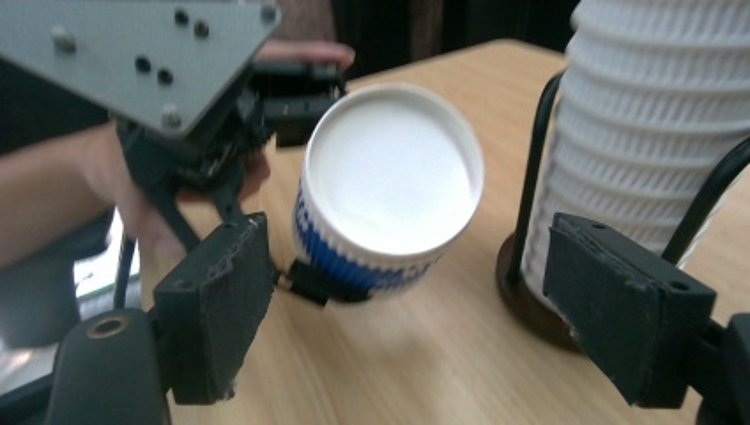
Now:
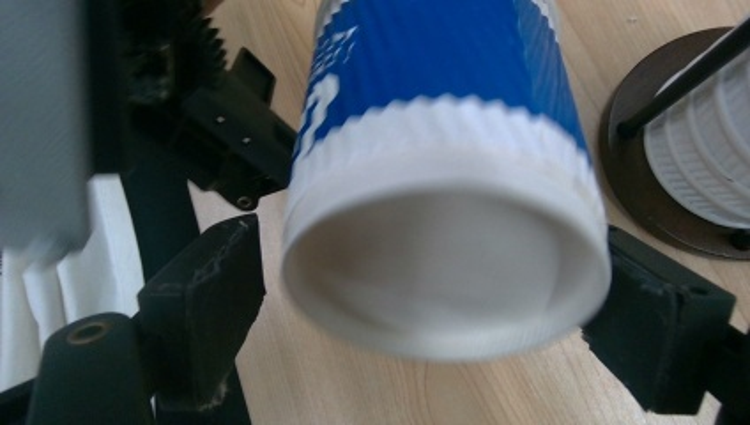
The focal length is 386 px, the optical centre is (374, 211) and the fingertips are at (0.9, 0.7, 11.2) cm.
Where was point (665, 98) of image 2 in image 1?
[517, 247]
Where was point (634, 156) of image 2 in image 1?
[524, 294]
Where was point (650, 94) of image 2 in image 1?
[512, 251]
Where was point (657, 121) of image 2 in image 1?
[525, 265]
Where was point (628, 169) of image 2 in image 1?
[523, 302]
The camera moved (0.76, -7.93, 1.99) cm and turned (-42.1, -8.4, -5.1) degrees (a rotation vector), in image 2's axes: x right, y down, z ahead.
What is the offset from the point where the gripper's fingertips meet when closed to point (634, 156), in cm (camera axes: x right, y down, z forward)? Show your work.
Match in image 1: (524, 294)
Lens distortion: small
Corrected for the turn = (524, 294) rotated by (42.1, 8.4, 5.1) degrees = (623, 3)
Shift in y = 3 - 156 = -153 px
Pixels from centre = 3 - 211 = -208 px
Depth = (focal length · move down - pixels from centre · move ahead) / shift = (386 · (-7.93) - (-208) · 1.99) / (-153) = (-3060.98 - (-413.92)) / (-153) = -2647.06 / (-153) = 17.3 cm
Right of the camera ≈ 11.8 cm
Down from the camera ≈ -2.5 cm
Offset = (right, down, depth) - fingertips = (11.8, -2.5, 17.3) - (0.9, 0.7, 11.2) = (10.9, -3.2, 6.1) cm
If I closed now, would that point be between the fingertips? no
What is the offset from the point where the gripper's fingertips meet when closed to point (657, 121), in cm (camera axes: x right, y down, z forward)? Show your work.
Match in image 1: (525, 265)
Lens distortion: small
Corrected for the turn = (525, 265) rotated by (42.1, 8.4, 5.1) degrees = (642, -37)
Shift in y = -37 - 121 = -158 px
Pixels from centre = -37 - 211 = -248 px
Depth = (focal length · move down - pixels from centre · move ahead) / shift = (386 · (-7.93) - (-248) · 1.99) / (-158) = (-3060.98 - (-493.52)) / (-158) = -2567.46 / (-158) = 16.2 cm
Right of the camera ≈ 12.0 cm
Down from the camera ≈ -3.9 cm
Offset = (right, down, depth) - fingertips = (12.0, -3.9, 16.2) - (0.9, 0.7, 11.2) = (11.1, -4.6, 5.0) cm
If I closed now, would that point be between the fingertips? no
